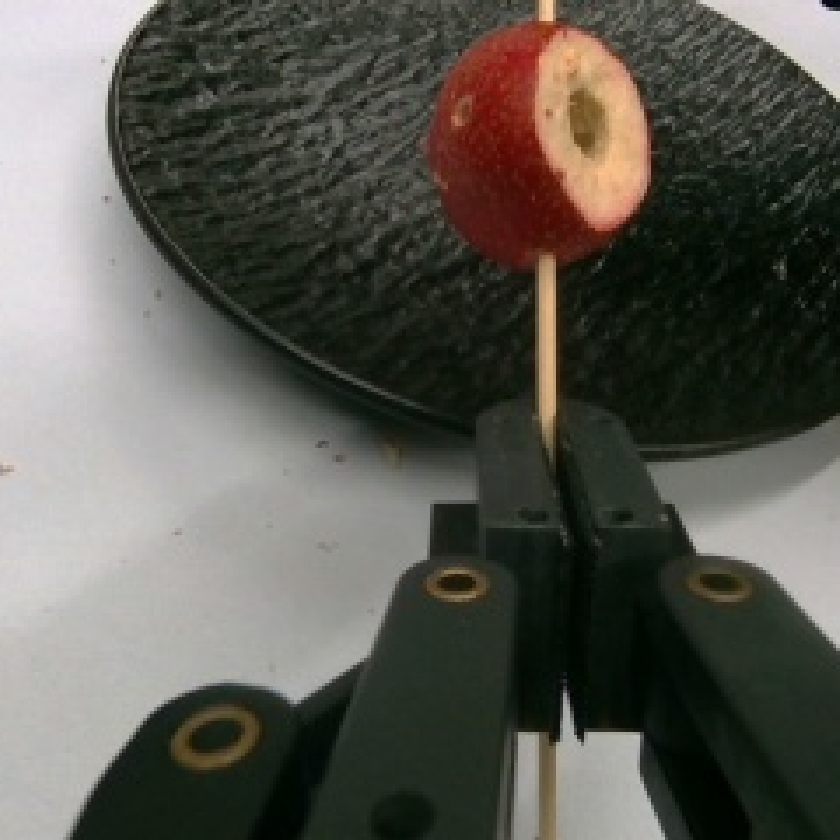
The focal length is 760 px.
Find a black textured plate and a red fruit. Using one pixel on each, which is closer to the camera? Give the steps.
Black textured plate: pixel (740, 309), depth ≈ 18.3 cm
Red fruit: pixel (540, 131), depth ≈ 8.7 cm
Comparison: 8.7 < 18.3
Closer: red fruit
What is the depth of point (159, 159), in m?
0.163
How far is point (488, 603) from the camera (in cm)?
6.9
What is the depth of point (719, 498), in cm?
16.5
